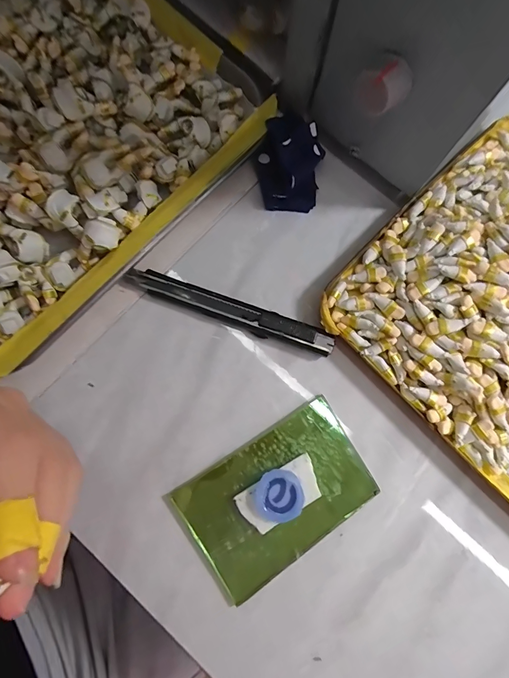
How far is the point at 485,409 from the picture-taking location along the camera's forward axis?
0.637 ft

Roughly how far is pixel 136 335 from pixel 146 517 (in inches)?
4.20

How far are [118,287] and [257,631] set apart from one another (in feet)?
0.694

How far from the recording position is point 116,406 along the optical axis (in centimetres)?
21.1

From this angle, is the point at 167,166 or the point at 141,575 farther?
the point at 167,166

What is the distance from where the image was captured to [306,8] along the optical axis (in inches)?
6.94

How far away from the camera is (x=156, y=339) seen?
21.9cm

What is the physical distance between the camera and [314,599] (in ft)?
0.630

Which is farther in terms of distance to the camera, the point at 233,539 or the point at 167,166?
the point at 167,166

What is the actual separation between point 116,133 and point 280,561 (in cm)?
27.5

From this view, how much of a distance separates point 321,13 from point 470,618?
0.329 metres

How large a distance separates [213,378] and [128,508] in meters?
0.088

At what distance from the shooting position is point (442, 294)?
7.79 inches

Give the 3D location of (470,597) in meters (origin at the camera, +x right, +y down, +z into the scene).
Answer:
(0.121, 0.144, 0.195)

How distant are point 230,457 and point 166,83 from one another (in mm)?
242

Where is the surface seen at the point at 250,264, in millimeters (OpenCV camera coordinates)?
(-2, -49, 229)

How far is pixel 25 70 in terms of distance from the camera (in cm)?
21.6

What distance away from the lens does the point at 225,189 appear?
22.2cm

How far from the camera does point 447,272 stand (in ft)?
0.645

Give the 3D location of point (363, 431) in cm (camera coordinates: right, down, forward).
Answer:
(6.6, 5.6, 21.1)
